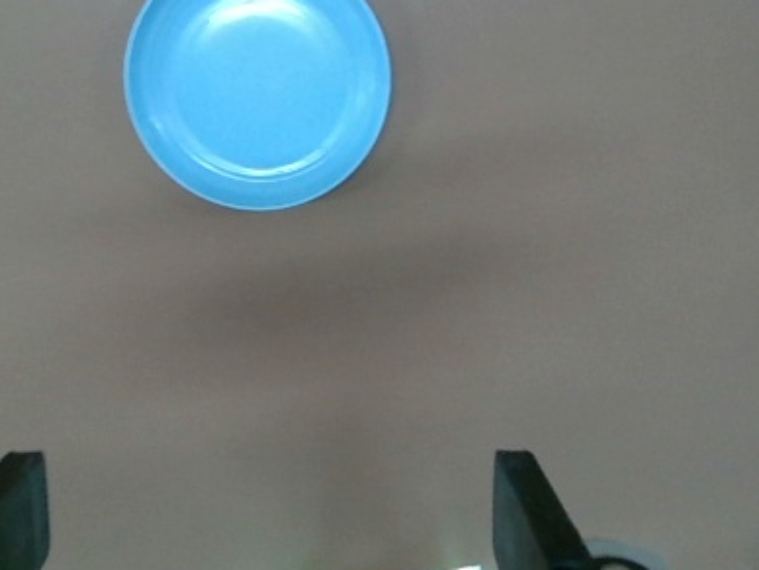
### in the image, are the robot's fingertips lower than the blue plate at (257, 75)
yes

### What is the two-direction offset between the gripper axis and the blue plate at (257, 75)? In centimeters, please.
left: 3.9; up: 10.6

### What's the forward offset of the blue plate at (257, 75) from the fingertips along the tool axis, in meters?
0.428

